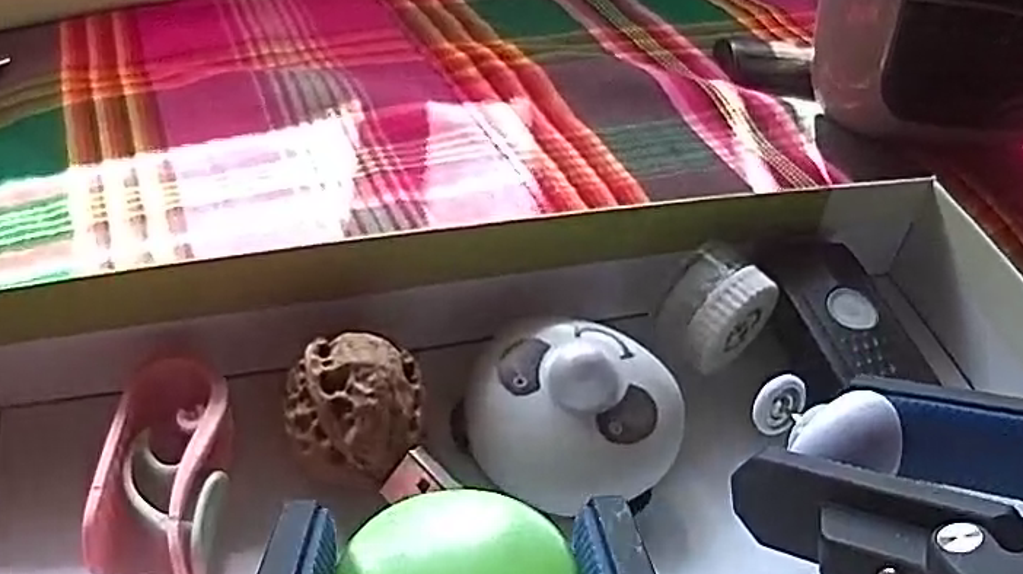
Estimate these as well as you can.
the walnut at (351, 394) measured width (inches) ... 1
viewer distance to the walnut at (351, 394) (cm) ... 16
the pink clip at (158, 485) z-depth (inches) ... 6
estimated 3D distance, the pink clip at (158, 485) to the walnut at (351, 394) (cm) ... 4
